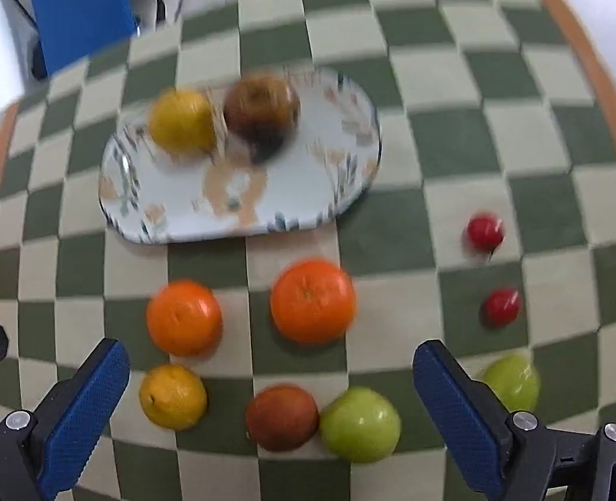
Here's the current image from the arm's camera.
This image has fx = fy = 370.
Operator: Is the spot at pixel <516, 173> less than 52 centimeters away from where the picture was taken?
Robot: yes
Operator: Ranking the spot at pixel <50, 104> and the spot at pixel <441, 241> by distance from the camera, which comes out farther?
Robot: the spot at pixel <50, 104>
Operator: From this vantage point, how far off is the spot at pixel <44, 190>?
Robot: 37.6 centimeters
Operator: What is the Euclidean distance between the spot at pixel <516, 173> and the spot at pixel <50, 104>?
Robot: 60.1 centimeters
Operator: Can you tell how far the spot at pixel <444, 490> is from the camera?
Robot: 24.6 centimeters
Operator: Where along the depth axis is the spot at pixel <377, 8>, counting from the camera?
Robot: 34.7 centimeters
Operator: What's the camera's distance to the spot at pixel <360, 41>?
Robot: 34.1 centimeters
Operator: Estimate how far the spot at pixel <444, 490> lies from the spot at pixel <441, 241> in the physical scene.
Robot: 21.4 centimeters
